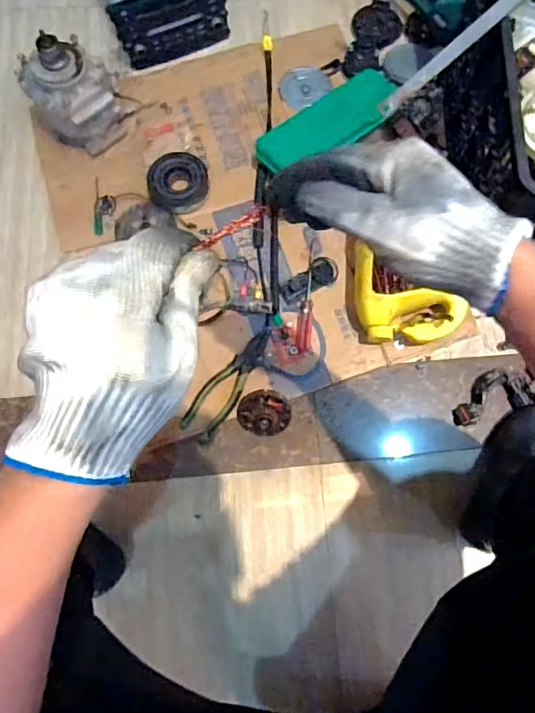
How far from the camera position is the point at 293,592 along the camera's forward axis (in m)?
0.749

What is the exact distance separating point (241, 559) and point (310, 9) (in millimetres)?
1084

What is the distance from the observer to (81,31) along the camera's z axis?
1.070 metres

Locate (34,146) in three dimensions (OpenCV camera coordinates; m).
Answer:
(-0.439, -0.401, 1.002)

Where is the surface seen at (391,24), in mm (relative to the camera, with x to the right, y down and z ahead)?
(256, -682, 1002)

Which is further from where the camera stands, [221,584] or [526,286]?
[221,584]

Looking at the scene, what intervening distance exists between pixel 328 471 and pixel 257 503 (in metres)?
0.120

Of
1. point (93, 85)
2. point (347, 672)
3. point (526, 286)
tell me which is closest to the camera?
point (526, 286)

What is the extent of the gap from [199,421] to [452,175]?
1.987ft

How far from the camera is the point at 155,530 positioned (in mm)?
779

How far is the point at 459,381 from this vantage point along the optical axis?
2.658 feet

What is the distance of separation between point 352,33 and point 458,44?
1.257ft

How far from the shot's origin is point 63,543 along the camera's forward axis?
268mm

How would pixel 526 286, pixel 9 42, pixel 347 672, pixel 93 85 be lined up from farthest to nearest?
1. pixel 9 42
2. pixel 93 85
3. pixel 347 672
4. pixel 526 286

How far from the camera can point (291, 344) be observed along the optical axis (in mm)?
840

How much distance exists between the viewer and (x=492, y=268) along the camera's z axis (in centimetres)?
26.5

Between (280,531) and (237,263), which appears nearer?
(280,531)

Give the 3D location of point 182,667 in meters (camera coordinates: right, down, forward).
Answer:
(-0.116, 0.436, 0.734)

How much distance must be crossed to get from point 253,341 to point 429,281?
1.818 feet

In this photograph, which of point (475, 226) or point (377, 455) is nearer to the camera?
point (475, 226)

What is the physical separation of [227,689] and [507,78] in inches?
36.26

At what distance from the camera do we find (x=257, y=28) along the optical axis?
102.8 centimetres

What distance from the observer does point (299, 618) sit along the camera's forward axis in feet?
2.433
